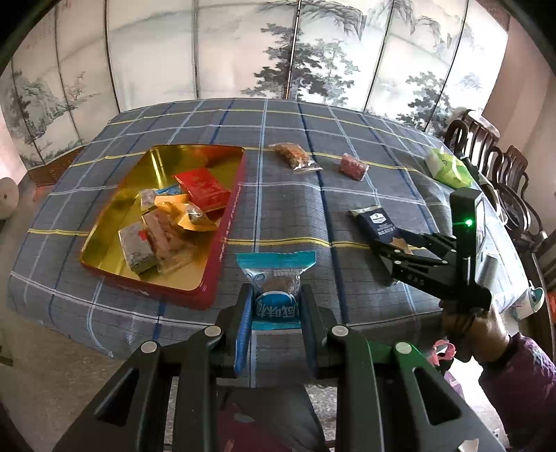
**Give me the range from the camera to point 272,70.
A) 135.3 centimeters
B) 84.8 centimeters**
B

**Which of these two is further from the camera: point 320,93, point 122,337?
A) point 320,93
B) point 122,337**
A

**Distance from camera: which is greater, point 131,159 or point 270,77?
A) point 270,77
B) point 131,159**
A

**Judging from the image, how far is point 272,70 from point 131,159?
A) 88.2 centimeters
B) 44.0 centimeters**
A

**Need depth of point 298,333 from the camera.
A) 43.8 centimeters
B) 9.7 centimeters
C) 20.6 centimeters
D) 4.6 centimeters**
C

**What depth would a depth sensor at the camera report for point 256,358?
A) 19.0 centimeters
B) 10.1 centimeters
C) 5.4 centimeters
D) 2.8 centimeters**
A

